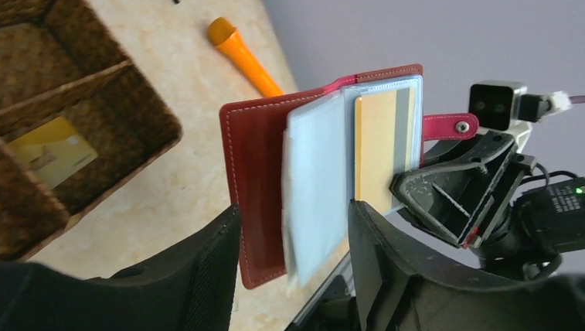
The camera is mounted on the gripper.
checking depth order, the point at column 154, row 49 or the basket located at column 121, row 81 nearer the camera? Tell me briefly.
The basket located at column 121, row 81, it seems.

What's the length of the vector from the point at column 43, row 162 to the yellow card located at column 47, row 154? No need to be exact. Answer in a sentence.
I get 10 millimetres.

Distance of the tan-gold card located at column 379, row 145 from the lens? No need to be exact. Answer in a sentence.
I'd estimate 217 millimetres.

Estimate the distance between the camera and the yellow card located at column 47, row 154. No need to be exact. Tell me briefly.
Somewhere near 331 millimetres.

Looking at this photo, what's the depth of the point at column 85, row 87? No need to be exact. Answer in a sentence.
Its depth is about 327 millimetres.

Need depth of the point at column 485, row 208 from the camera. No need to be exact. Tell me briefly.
About 262 millimetres from the camera.

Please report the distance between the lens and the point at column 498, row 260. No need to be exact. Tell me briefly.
Roughly 339 millimetres from the viewpoint.

